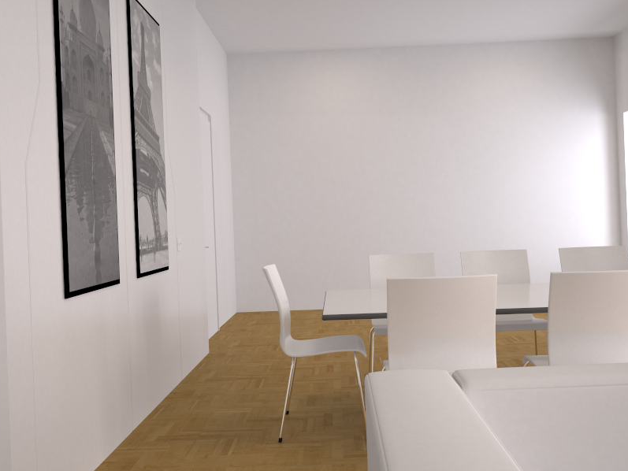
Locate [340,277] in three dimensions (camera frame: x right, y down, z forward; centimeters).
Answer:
(36, 57, 944)

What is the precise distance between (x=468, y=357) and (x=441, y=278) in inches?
15.3

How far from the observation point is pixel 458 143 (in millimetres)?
9355

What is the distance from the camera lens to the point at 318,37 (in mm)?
8730

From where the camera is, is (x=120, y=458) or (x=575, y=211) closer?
(x=120, y=458)

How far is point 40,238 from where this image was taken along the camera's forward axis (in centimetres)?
292

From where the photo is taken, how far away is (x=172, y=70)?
5463mm

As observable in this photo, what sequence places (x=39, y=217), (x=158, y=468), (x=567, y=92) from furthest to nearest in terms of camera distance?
(x=567, y=92)
(x=158, y=468)
(x=39, y=217)

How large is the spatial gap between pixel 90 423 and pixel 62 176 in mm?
1216

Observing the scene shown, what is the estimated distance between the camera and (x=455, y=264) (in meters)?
9.39

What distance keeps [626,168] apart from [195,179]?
5.88 metres

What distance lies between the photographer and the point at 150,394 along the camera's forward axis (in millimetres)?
4519

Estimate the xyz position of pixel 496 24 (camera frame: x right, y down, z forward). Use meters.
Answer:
(2.21, -2.57, 8.42)

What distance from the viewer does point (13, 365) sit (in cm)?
265

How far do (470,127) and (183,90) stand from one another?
474 centimetres

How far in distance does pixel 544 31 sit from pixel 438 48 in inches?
53.3

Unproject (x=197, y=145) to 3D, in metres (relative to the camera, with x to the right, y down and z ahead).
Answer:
(-1.06, -0.82, 6.34)

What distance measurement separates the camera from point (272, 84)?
9.42 metres

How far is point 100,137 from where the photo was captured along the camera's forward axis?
3661 millimetres

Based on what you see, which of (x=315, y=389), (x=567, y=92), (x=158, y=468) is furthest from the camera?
(x=567, y=92)

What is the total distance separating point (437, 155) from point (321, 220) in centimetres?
179

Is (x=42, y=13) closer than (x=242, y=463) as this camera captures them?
Yes

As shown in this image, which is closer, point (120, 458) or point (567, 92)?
point (120, 458)
